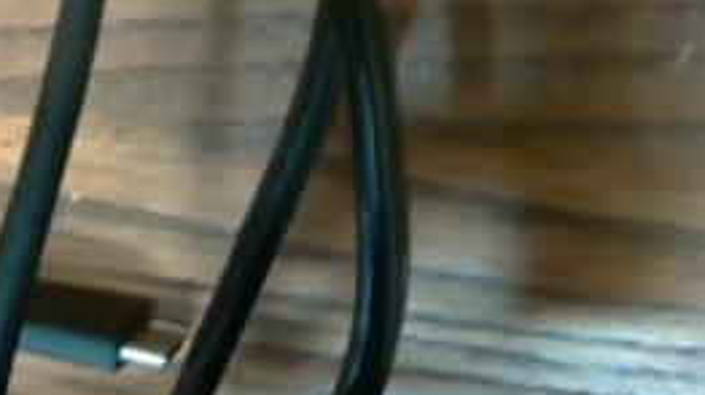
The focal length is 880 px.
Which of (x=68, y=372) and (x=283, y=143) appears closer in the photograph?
(x=283, y=143)

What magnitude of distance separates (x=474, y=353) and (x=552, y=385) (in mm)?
11

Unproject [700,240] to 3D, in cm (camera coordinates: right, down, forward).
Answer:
(4.2, 0.5, 10.6)

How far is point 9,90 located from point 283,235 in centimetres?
4.5

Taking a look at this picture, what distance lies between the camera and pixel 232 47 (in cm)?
11.3

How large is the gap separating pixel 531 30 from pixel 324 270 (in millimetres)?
42

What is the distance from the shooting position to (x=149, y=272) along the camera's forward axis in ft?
0.42

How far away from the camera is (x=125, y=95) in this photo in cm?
11.9

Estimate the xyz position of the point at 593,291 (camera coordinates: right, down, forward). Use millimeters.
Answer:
(30, 12, 111)

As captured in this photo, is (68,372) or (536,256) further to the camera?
(68,372)

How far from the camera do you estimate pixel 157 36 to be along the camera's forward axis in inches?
4.54

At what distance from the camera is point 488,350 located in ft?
0.39

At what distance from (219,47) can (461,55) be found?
0.03 meters

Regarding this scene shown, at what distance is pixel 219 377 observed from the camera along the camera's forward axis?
4.94 inches

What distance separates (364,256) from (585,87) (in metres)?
0.03

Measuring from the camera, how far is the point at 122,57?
11.7 centimetres

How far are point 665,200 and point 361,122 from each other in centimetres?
3.7

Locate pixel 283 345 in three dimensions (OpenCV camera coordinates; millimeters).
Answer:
(-10, 21, 125)

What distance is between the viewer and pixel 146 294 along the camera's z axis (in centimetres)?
12.8

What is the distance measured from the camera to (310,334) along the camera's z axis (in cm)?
12.3
